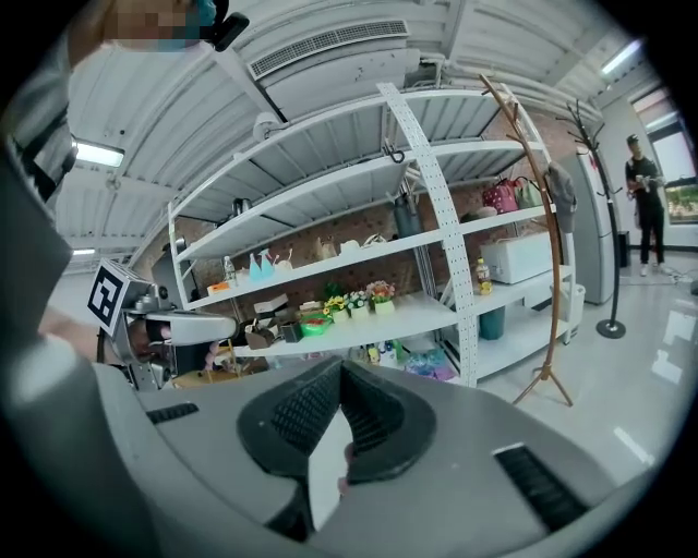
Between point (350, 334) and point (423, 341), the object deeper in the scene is point (423, 341).
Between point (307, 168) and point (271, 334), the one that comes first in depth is point (271, 334).
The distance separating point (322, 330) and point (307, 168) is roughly 129.2 cm.
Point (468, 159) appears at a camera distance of 78.7 cm.
